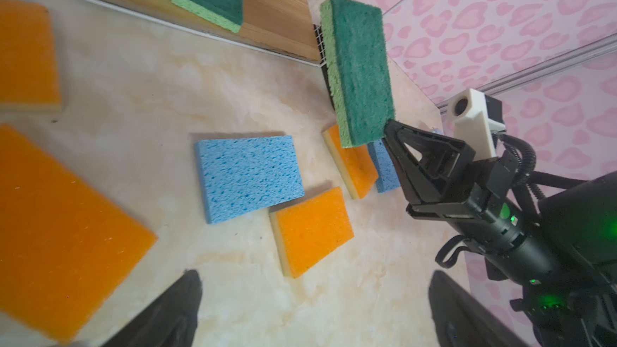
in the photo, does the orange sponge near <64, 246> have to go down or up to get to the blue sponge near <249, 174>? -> Up
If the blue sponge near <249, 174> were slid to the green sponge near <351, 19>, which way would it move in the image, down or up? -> Up
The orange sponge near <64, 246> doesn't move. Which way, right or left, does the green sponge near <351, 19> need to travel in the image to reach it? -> Left
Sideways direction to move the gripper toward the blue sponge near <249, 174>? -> Left
